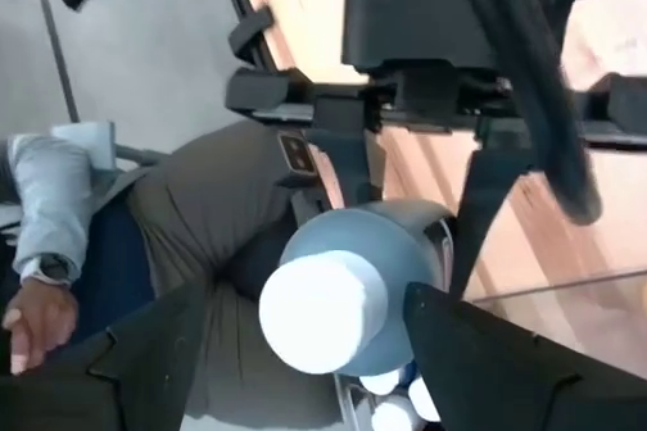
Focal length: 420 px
Give the lateral move that would center the gripper on the white cap at pixel 397,422. Use a full sentence. The lateral shift required before the jaws line up with the white cap at pixel 397,422 is 75 mm to the right.
What's the vertical misalignment between the gripper heading and the white cap at pixel 397,422, seen in the wrist cam? Use a full sentence. To line the gripper up with the white cap at pixel 397,422 in its own frame, it must move 161 mm down.
Range to the white cap at pixel 397,422? Use a full sentence. The depth of the white cap at pixel 397,422 is 273 mm.
